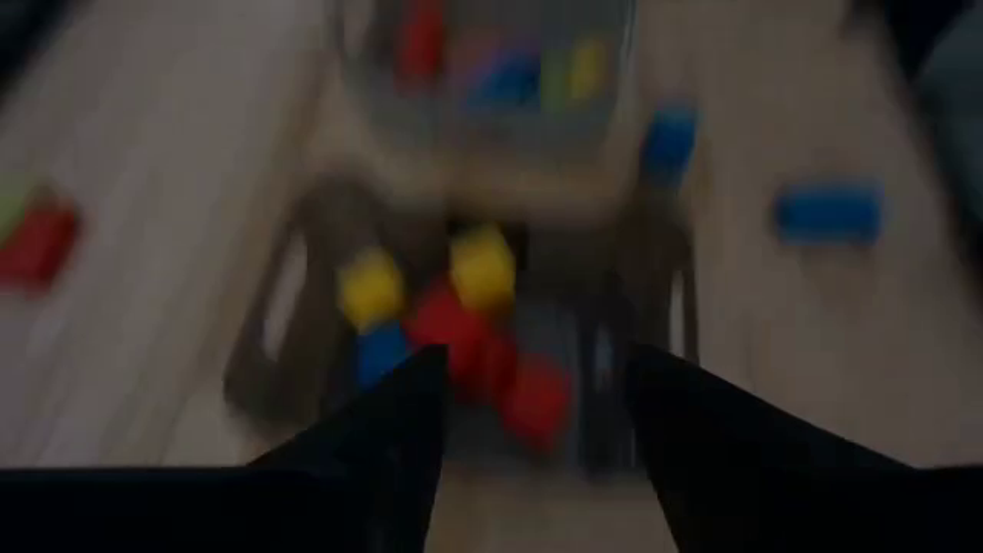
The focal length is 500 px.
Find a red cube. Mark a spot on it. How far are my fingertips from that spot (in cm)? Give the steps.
Where the fingertips would meet: pixel (541, 367), depth ≈ 11.0 cm
Red cube: pixel (533, 406), depth ≈ 24.3 cm
Ahead = object depth − fingertip depth = 24.3 − 11.0 = 13.3 cm
Right of the fingertips ≈ 0.9 cm
Down from the fingertips ≈ 4.2 cm
Straight-line distance = √(ahead² + right² + down²) = √(13.3² + 0.9² + 4.2²) = 14.0 cm
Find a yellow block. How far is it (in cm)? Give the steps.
Pixel: (370, 278)
Edge pixels: (340, 305), (400, 273)
Size in the image = √((400 − 340)² + (305 − 273)²) = 68 px
True size ≈ 3.7 cm
Depth = focal length × true size ÷ size in the image = 500 × 3.7 ÷ 68 = 27.2 cm
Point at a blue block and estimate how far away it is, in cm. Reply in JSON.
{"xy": [827, 212], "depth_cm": 32.0}
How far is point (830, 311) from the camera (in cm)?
30.6
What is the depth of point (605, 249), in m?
0.279
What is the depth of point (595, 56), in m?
0.387
